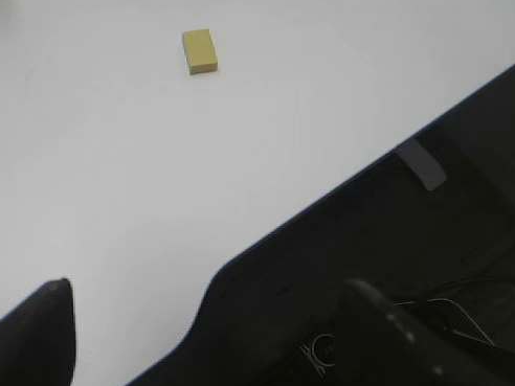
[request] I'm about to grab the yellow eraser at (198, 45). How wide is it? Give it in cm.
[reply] 2.1 centimeters
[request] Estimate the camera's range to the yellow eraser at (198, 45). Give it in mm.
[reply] 379 millimeters
